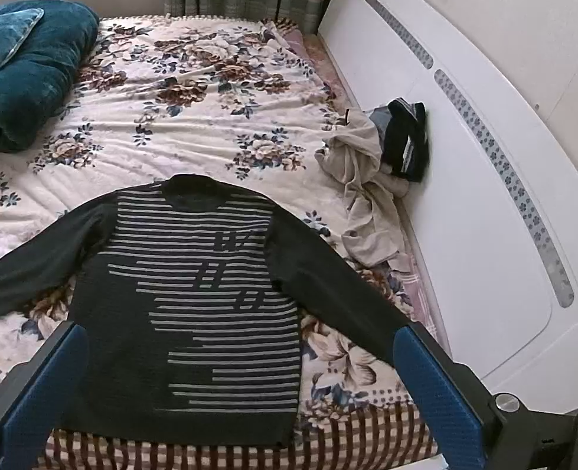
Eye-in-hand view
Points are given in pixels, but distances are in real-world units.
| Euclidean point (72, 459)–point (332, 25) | 186.8 centimetres |
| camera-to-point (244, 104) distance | 112.4 centimetres |
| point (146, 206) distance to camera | 84.8 centimetres |
